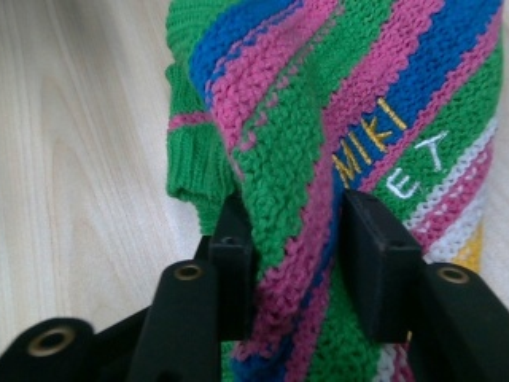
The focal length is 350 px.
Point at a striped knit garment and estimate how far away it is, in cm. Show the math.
Pixel: (336, 91)
Edges: (169, 190), (482, 190)
Size in the image = 482 - 169 = 313 px
Real size ~ 9.4 cm
Distance from the camera = focal length * real size / size in the image = 350 * 9.4 / 313 = 10.5 cm
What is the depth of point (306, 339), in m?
0.080
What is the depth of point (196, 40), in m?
0.088
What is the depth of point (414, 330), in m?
0.068
